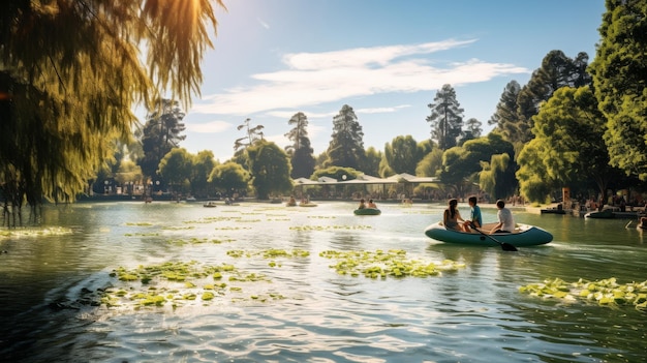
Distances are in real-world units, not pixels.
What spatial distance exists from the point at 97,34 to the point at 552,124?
44328 millimetres

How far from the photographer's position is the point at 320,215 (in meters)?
48.4

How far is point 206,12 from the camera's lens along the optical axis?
29.3 feet

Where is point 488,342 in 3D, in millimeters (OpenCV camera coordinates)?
(2281, 2231, 7875)

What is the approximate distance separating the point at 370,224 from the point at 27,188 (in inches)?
1056

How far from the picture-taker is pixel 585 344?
7.71 m

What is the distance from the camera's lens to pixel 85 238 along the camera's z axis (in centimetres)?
2564

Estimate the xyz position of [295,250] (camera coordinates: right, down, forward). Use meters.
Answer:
(-0.98, 2.39, 19.61)

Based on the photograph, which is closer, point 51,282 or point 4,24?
point 4,24

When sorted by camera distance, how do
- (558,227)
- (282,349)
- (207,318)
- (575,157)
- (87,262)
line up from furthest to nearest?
(575,157)
(558,227)
(87,262)
(207,318)
(282,349)

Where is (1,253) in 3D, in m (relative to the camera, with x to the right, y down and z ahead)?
(-10.62, 2.39, 18.77)

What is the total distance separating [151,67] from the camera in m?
8.96

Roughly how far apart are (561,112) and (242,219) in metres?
26.9

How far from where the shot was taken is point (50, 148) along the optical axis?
31.4 ft

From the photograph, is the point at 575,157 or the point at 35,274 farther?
the point at 575,157

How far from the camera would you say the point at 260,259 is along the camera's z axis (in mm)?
17688

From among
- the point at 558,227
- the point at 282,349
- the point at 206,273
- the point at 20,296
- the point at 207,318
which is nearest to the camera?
the point at 282,349

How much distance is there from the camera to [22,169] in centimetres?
951

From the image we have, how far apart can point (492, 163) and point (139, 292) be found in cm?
6191

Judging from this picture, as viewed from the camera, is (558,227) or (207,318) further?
(558,227)

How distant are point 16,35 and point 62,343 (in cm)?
457

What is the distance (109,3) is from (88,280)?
7.02 metres

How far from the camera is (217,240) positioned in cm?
2411
